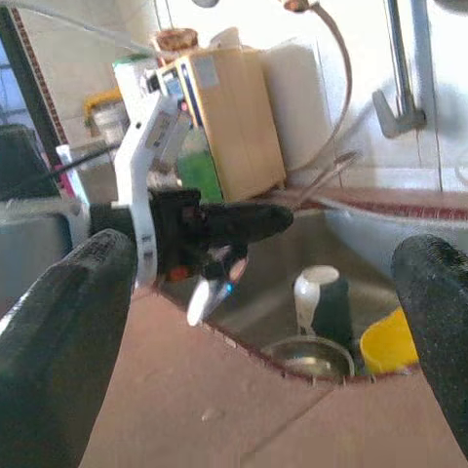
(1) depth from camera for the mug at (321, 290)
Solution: 53.8 centimeters
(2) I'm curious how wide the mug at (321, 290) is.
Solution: 7.4 centimeters
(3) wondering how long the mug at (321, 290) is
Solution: 10.4 centimeters
